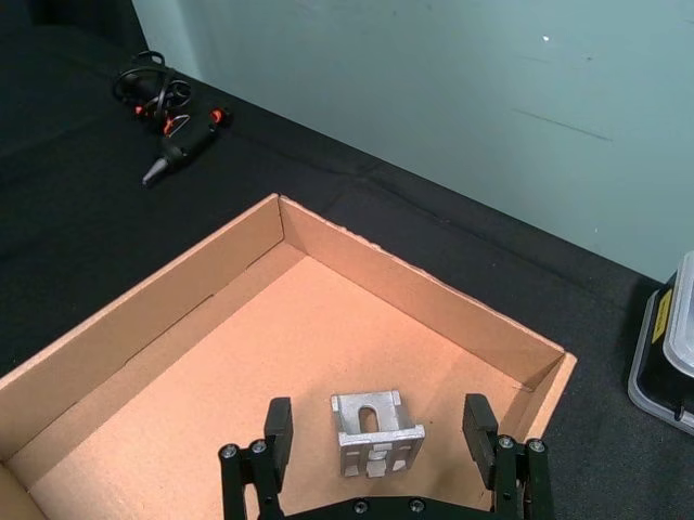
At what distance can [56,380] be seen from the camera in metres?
0.208

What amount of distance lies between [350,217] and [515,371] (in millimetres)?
162

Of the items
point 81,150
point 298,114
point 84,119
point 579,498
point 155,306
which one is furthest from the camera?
point 298,114

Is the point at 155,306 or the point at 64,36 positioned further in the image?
the point at 64,36

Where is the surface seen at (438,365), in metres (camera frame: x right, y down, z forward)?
(0.052, 0.059, 0.242)

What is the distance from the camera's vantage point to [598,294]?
0.282 m

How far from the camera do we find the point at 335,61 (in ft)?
2.303

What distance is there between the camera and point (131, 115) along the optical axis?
1.412ft

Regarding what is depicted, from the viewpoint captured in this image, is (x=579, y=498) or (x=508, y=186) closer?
(x=579, y=498)

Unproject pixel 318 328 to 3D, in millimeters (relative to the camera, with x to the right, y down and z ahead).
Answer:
(-17, 41, 258)

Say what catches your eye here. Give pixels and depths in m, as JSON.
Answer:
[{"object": "angle iron", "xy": [377, 434], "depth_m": 0.172}]

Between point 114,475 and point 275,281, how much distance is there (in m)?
0.137

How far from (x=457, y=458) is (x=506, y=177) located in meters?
0.503

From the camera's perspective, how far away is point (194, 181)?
0.358 meters

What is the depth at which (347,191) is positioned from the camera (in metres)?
0.351

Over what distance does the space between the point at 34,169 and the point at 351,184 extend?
27.4cm

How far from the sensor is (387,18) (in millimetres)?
597

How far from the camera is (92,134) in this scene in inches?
15.92
